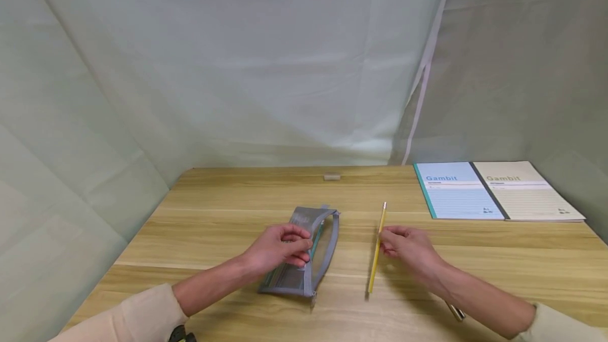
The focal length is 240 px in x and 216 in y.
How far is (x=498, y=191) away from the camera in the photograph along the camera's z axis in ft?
1.870

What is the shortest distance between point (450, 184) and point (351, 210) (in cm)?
27.5

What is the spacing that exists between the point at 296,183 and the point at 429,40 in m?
0.460

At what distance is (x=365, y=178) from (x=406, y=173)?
0.383ft

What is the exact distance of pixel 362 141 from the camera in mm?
632

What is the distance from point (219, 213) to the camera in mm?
606

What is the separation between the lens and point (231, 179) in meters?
0.709

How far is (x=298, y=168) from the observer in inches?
28.39

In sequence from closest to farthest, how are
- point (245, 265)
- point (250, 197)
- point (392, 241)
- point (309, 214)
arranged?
point (245, 265) < point (392, 241) < point (309, 214) < point (250, 197)

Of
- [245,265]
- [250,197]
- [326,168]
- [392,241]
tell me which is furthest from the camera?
[326,168]

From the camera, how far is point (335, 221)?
53.5 centimetres

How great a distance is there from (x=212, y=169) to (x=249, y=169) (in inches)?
4.74

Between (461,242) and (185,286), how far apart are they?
506 mm

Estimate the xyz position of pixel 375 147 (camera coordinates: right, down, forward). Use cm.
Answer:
(19.3, -7.0, 64.4)

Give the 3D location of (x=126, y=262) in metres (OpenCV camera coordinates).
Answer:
(-0.388, 0.221, 0.521)

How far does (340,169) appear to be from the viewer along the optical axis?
0.704 meters

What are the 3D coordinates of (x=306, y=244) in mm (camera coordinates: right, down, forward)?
(5, 142, 414)

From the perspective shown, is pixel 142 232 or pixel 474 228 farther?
pixel 142 232

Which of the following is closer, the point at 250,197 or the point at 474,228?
the point at 474,228

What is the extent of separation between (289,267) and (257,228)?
136 millimetres

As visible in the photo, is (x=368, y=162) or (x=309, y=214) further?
(x=368, y=162)

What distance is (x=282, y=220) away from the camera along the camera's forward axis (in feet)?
1.863

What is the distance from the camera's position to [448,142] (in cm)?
62.1
